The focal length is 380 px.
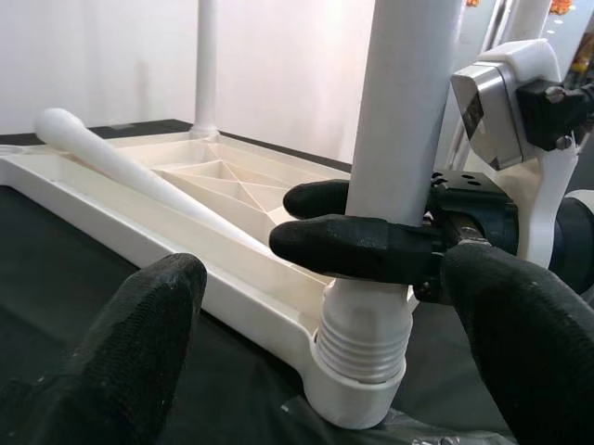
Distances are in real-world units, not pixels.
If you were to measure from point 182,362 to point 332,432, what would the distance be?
146mm

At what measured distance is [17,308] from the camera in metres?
0.246

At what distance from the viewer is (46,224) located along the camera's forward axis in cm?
33.3

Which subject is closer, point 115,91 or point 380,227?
point 380,227

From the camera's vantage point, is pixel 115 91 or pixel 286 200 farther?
pixel 115 91

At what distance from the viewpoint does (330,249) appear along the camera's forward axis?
0.147 m

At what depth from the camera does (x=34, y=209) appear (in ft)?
1.150

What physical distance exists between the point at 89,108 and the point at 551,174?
767 millimetres

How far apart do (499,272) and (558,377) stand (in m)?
0.022

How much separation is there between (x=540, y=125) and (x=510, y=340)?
0.302 feet

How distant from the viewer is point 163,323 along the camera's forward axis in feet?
0.242

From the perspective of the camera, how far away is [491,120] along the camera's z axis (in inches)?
5.49

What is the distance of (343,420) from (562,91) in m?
0.178

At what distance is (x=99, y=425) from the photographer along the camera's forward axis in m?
0.055

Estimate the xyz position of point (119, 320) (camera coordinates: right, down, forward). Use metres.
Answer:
(-0.032, 0.017, 0.067)

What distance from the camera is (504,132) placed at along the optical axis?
141 millimetres

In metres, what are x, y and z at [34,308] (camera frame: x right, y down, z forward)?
(-0.176, 0.057, 0.249)

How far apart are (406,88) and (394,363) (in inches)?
5.14

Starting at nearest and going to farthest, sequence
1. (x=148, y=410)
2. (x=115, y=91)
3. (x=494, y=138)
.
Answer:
(x=148, y=410) < (x=494, y=138) < (x=115, y=91)

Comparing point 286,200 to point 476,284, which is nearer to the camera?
point 476,284

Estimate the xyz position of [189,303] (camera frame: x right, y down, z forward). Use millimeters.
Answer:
(-25, 19, 87)

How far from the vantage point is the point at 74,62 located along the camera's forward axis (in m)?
0.653

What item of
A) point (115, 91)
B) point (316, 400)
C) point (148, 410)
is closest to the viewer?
point (148, 410)
